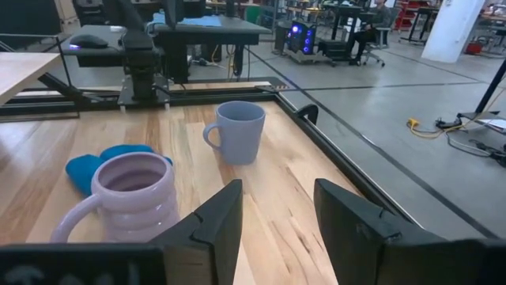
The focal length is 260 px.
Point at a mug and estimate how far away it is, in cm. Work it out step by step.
Pixel: (239, 114)
Edge pixels: (226, 161), (239, 101)
Size in pixels = √((239 - 226)² + (161 - 101)²) = 61 px
Real size ≈ 12.0 cm
Depth = focal length · real size / size in pixels = 260 · 12.0 / 61 = 51.1 cm
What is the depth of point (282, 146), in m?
0.56
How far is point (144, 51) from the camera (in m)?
0.60
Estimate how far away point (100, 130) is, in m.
0.56
